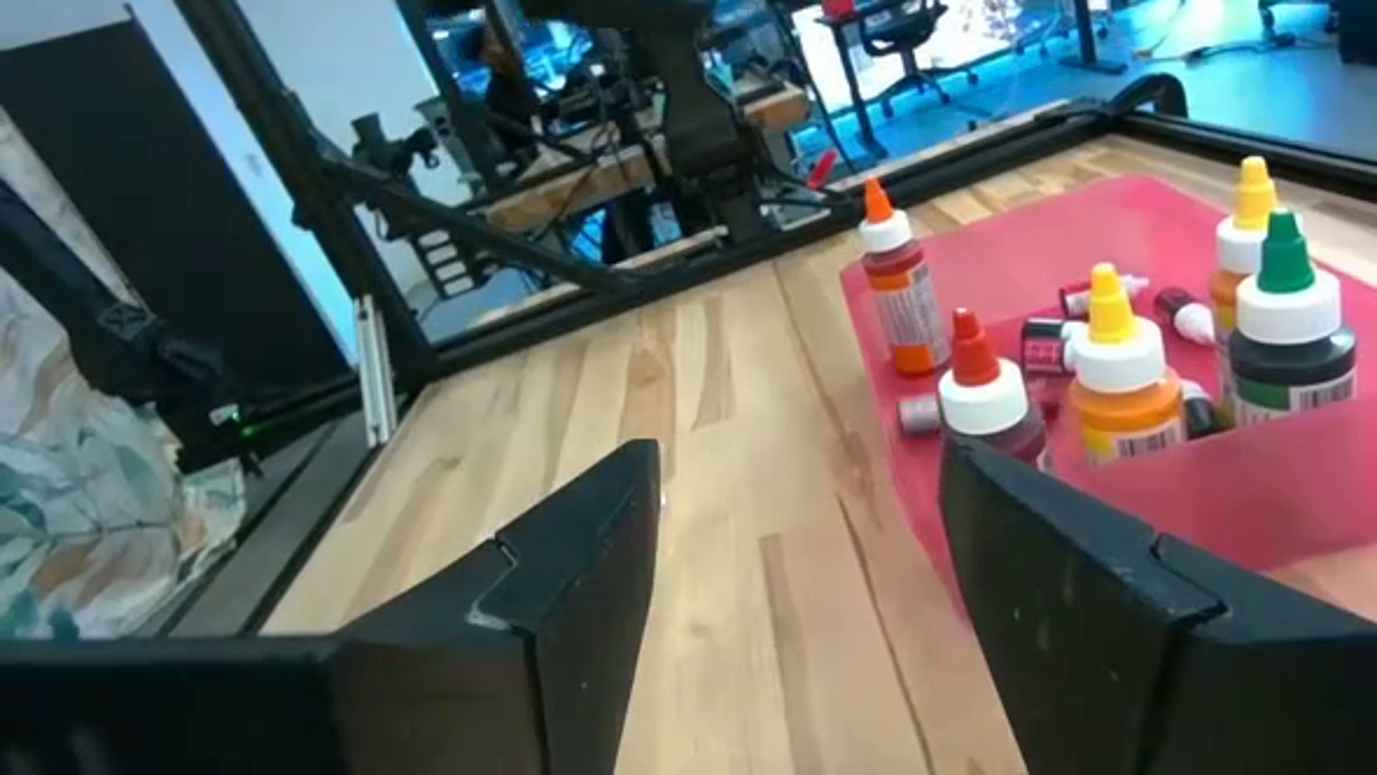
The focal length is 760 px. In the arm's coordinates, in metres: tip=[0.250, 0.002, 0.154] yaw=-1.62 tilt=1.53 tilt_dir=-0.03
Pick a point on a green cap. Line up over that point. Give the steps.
Green cap: pixel (1289, 276)
Going straight down, the gripper lands: below the picture
Offset right in the picture ≈ 0.141 m
Offset up in the picture ≈ 0.130 m
Picture right, in the arm's axes = (cos(yaw), sin(yaw)) = (cos(-1.62), sin(-1.62)) = (-0.049, -0.999)
Picture up, in the arm's axes = (-sin(yaw), cos(yaw)) = (0.999, -0.049)
Move = offset right * picture right + offset up * picture up = 0.141 * (-0.049, -0.999) + 0.130 * (0.999, -0.049) = (0.123, -0.147) m
Target = tip + move = (0.250, 0.002) + (0.123, -0.147) = (0.373, -0.145) m
Length of the move = sqrt(0.123^2 + (-0.147)^2) = 0.192 m
Lined up already (within 0.02 m)? 0.192 >= 0.02, so no
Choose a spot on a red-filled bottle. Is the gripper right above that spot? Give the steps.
Red-filled bottle: pixel (895, 262)
Going straight down, the gripper lands: below the picture
Offset right in the picture ≈ 0.043 m
Offset up in the picture ≈ 0.318 m
Picture right, in the arm's axes = (cos(yaw), sin(yaw)) = (cos(-1.62), sin(-1.62)) = (-0.049, -0.999)
Picture up, in the arm's axes = (-sin(yaw), cos(yaw)) = (0.999, -0.049)
Move = offset right * picture right + offset up * picture up = 0.043 * (-0.049, -0.999) + 0.318 * (0.999, -0.049) = (0.316, -0.059) m
Target = tip + move = (0.250, 0.002) + (0.316, -0.059) = (0.566, -0.057) m
Length of the move = sqrt(0.316^2 + (-0.059)^2) = 0.321 m
Lined up (within 0.02 m)? 0.321 >= 0.02, so no
